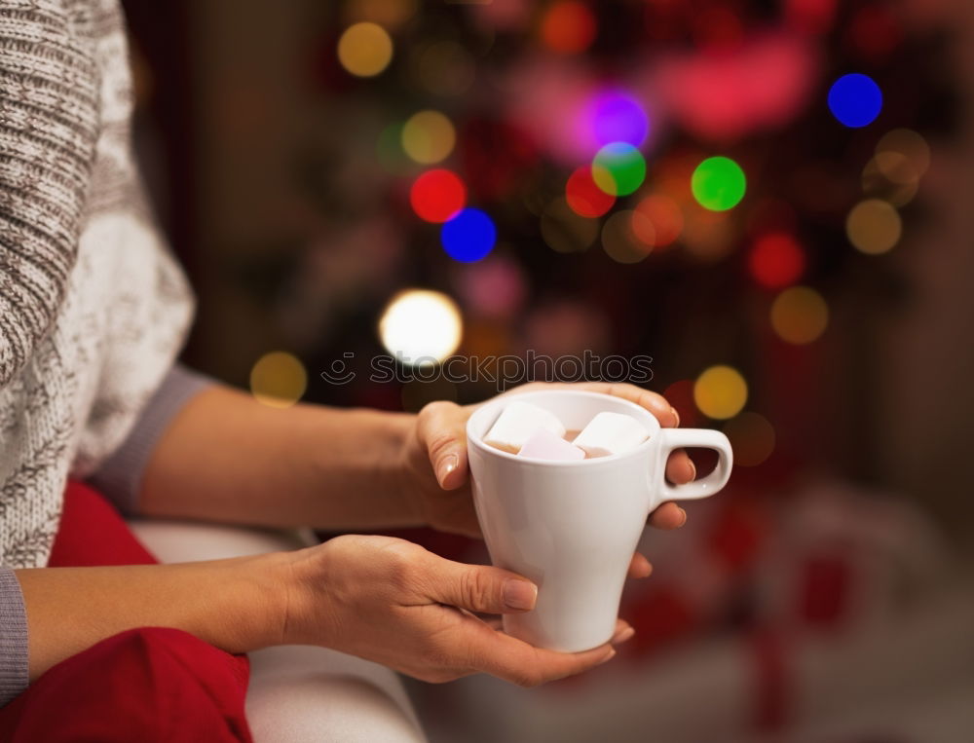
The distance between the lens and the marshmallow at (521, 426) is 68cm.
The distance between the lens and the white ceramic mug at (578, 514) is 65cm.
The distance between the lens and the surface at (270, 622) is 69cm.
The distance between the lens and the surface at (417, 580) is 67cm.
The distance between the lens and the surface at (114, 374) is 81cm.
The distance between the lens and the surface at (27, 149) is 70cm.
